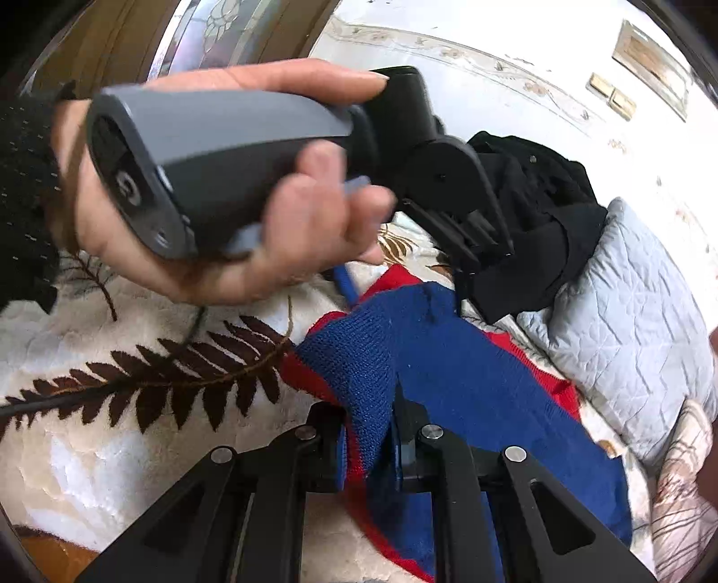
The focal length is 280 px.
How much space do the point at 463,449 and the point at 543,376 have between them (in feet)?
0.97

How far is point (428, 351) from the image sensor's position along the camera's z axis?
8.09 inches

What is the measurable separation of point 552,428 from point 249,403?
0.26 m

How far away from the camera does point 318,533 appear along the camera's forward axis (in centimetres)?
9.7

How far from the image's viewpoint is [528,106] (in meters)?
0.54

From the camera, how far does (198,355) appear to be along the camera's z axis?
5.28 inches

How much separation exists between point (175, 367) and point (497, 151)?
2.262 feet

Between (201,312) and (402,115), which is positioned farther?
(201,312)

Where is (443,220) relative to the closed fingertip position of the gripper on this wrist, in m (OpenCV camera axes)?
(0.044, -0.086, 0.021)

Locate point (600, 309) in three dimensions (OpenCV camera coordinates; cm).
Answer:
(36.8, 0.4, 31.5)

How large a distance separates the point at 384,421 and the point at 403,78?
13.0 centimetres

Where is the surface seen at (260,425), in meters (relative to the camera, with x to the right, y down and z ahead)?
(-0.055, 0.063, 0.129)

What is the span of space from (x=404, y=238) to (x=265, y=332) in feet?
1.04

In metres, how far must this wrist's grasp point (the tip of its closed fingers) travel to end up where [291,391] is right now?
0.05

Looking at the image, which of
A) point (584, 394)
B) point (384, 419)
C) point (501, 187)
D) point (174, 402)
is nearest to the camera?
point (384, 419)

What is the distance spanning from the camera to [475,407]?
182mm

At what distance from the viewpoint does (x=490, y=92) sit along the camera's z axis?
579 millimetres

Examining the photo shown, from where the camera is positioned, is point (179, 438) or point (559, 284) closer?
point (179, 438)

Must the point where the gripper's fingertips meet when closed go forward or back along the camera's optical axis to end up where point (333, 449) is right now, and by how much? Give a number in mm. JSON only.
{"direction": "back", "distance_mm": 56}

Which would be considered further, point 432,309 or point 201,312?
point 432,309

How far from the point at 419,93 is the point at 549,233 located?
1.191 feet

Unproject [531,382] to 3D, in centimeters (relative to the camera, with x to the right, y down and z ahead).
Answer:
(17.7, 8.0, 24.6)

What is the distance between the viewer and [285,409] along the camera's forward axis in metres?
0.14

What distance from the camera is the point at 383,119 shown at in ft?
0.32

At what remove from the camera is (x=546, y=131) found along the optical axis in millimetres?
538

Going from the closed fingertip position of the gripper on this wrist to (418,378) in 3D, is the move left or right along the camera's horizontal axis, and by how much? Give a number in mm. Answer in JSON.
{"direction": "right", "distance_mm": 36}

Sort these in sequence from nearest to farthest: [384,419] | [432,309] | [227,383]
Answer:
[384,419] < [227,383] < [432,309]
